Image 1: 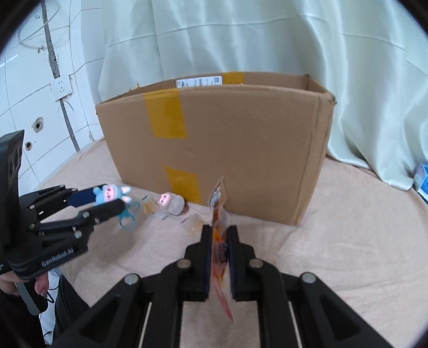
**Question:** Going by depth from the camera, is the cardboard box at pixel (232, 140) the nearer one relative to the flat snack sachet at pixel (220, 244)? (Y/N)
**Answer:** N

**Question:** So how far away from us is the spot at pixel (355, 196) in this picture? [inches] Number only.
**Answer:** 8.8

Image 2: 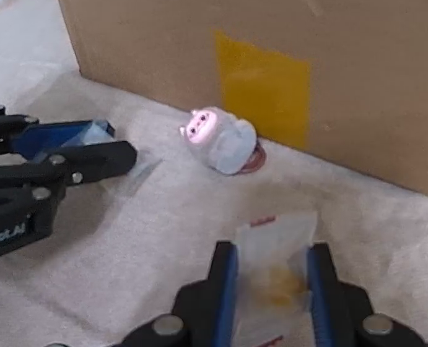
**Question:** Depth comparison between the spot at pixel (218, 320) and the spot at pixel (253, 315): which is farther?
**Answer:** spot at pixel (253, 315)

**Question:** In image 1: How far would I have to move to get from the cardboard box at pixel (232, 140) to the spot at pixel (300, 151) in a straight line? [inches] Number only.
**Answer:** 2.5

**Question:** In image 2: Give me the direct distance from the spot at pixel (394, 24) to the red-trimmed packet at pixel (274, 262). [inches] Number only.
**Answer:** 3.8

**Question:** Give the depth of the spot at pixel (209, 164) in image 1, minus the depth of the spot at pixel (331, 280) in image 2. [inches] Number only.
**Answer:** 4.1

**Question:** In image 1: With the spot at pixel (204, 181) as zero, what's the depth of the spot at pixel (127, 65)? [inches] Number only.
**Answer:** 6.0

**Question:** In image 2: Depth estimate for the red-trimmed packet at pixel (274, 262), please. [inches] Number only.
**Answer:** 4.9

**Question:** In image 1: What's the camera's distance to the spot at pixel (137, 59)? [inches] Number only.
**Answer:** 14.3

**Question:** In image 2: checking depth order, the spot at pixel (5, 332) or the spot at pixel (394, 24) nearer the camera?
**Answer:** spot at pixel (394, 24)

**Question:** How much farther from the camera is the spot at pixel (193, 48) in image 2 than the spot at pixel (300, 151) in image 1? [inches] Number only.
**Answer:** 1.9

